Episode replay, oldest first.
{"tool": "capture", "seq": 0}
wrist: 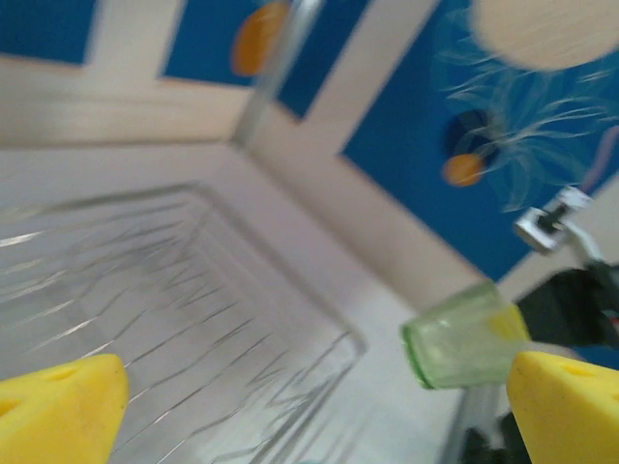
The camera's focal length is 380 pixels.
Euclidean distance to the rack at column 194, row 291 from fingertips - 0.44 meters
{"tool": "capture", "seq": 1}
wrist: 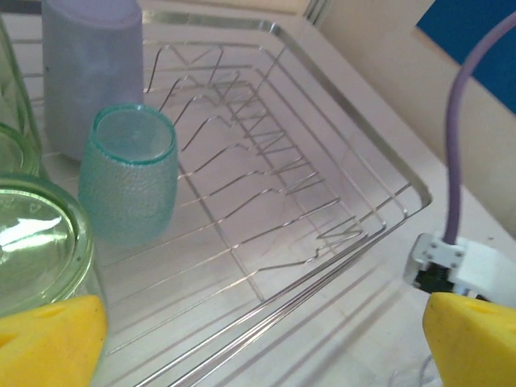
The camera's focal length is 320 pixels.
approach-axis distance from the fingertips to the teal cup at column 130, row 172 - 0.11 meters
